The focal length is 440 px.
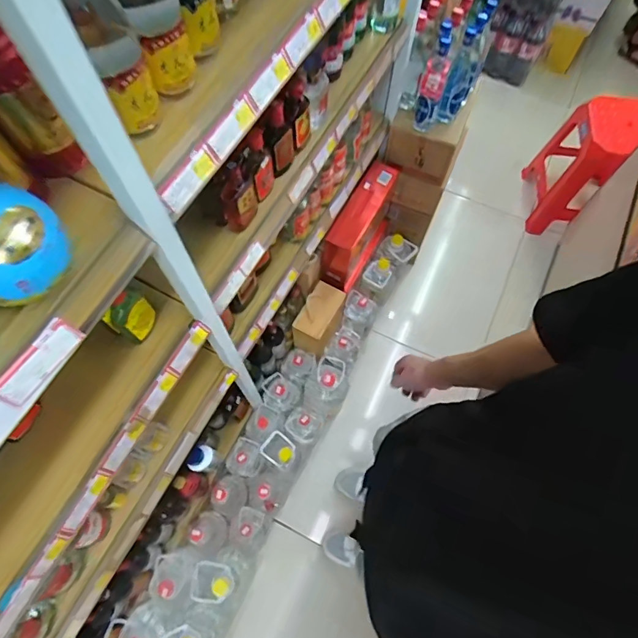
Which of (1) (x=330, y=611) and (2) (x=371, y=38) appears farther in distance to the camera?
(1) (x=330, y=611)

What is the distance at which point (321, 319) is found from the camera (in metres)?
1.426

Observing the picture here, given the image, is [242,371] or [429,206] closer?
[242,371]

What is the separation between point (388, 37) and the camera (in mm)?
1030

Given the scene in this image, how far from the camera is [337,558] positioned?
4.742ft

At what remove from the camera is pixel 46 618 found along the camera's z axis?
823mm

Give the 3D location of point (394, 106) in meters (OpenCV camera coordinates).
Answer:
(0.206, -0.583, 1.207)

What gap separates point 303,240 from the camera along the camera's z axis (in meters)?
1.170

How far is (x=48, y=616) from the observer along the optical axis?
82.5 cm

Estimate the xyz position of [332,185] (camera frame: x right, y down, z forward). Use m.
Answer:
(0.035, -0.351, 1.153)

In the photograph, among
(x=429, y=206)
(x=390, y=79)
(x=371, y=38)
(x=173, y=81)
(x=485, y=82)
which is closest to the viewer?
(x=173, y=81)

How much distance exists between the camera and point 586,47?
82.88 inches

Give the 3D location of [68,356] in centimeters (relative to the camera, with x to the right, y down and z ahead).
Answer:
(-26.7, 4.0, 46.8)

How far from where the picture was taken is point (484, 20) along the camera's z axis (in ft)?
3.664

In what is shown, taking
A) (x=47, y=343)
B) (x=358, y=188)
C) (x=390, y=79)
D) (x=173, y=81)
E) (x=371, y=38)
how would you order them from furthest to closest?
(x=358, y=188) → (x=390, y=79) → (x=371, y=38) → (x=173, y=81) → (x=47, y=343)

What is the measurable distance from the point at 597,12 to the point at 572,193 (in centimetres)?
98.9

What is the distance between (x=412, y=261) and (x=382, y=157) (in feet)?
1.664

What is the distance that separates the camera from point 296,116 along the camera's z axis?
2.706 feet

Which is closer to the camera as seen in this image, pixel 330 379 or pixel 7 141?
pixel 7 141

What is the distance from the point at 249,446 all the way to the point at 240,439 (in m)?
0.037

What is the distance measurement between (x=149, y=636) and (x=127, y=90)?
148.3cm

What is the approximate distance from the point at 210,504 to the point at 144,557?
24.5 cm

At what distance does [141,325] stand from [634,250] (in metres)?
1.101
